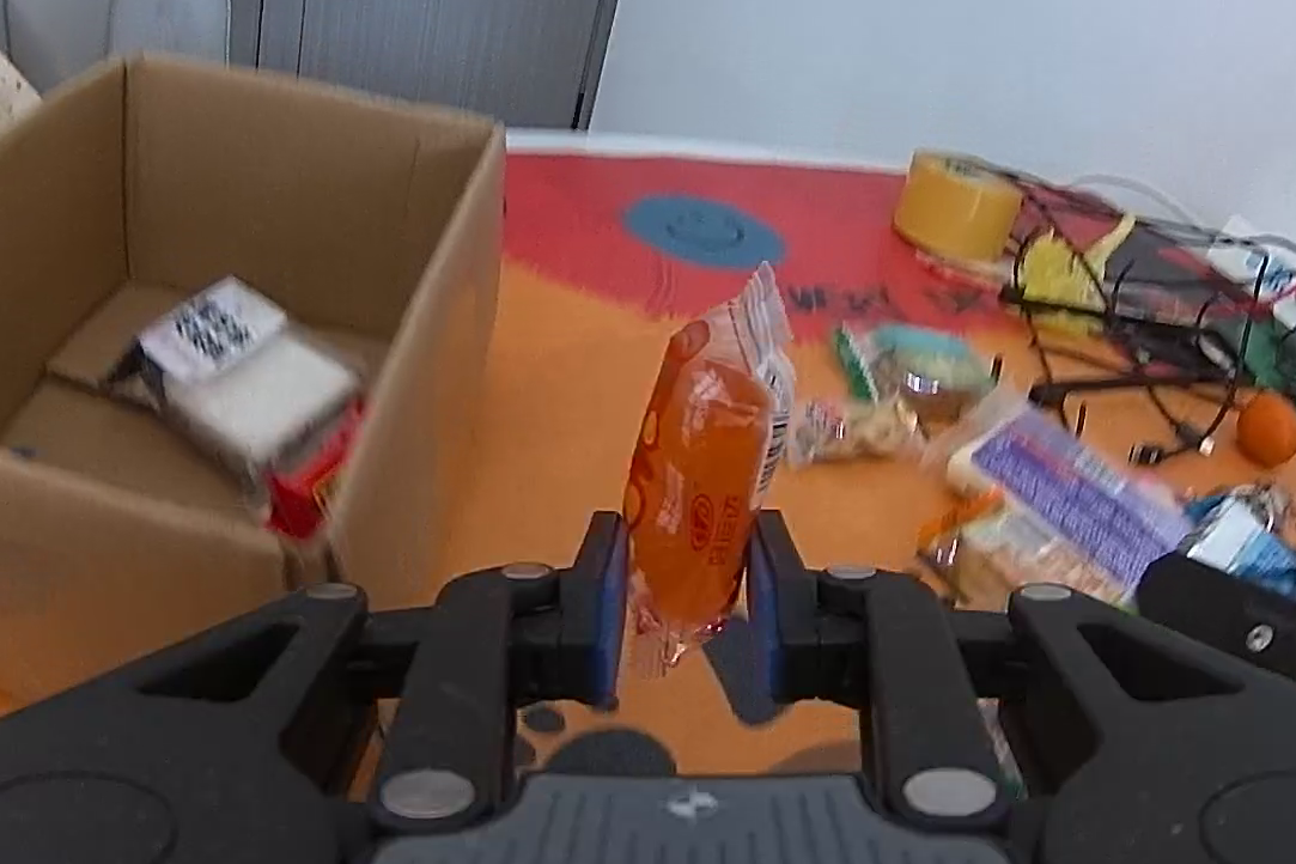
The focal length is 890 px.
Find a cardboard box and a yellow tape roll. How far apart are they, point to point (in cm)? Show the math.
Cardboard box: at (30, 531), depth ≈ 12.2 cm
Yellow tape roll: at (954, 213), depth ≈ 54.5 cm
Gap in the image plane ≈ 30.2 cm
Depth gap = 54.5 - 12.2 = 42.3 cm
Total distance = √(gap in the image plane² + depth gap²) = √(30.2² + 42.3²) = 52.0 cm
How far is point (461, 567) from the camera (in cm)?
25.4
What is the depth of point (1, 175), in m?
0.206
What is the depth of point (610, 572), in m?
0.114
